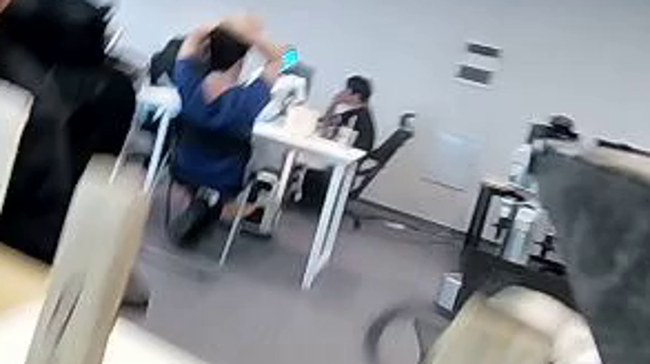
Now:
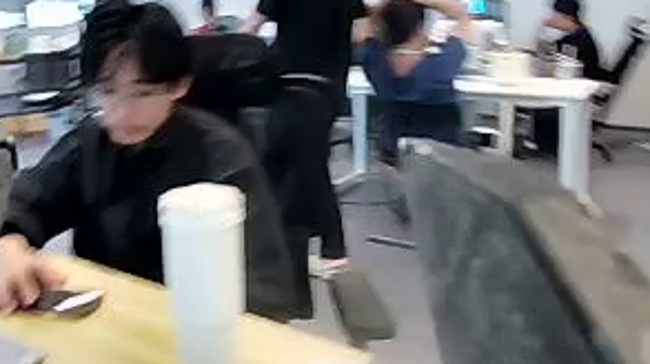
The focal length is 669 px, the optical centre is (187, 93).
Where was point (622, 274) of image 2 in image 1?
on the gripper
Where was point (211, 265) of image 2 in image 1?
out of view
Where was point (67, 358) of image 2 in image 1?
out of view
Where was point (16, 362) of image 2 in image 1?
out of view
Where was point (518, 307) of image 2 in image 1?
on the gripper
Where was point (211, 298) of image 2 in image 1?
out of view
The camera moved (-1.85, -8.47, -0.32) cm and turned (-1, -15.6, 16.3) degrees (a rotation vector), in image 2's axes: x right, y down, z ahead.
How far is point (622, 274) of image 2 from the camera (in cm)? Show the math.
In image 1: it moves with the camera, so can't triangulate
Estimated depth ≈ 6.1 cm
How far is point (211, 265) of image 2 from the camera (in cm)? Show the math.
In image 1: out of view, so can't triangulate
Estimated depth ≈ 67.8 cm
